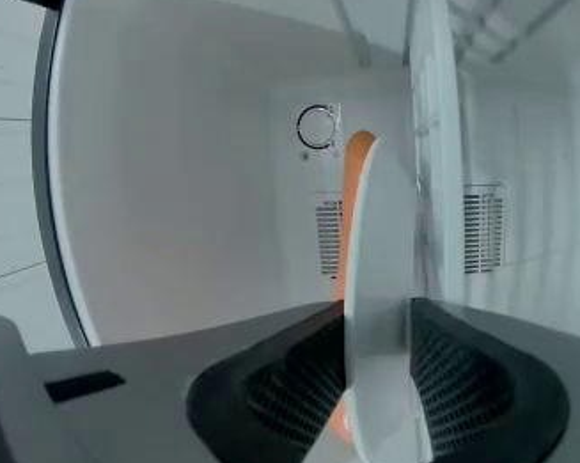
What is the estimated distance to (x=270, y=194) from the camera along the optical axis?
27.2 centimetres

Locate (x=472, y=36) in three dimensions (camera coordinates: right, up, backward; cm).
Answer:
(11.9, 13.3, -12.2)

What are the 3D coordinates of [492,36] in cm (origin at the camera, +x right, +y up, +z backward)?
(13.3, 13.3, -11.6)

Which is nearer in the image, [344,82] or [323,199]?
[344,82]

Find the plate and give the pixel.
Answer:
[382, 254]

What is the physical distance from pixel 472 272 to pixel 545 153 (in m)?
0.150

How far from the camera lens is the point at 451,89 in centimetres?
7.0

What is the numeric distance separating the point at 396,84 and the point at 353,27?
101 mm

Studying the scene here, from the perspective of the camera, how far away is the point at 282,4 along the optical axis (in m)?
0.112

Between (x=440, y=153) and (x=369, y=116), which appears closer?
(x=440, y=153)

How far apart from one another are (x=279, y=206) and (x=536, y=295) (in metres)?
0.305

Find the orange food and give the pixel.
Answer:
(357, 155)

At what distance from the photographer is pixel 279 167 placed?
0.275 meters

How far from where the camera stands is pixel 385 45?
15.2 cm

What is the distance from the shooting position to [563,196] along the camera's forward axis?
0.597 feet

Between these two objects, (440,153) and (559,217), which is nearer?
(440,153)

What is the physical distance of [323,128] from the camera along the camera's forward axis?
0.251 meters

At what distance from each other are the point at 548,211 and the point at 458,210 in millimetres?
220

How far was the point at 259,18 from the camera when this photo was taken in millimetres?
127
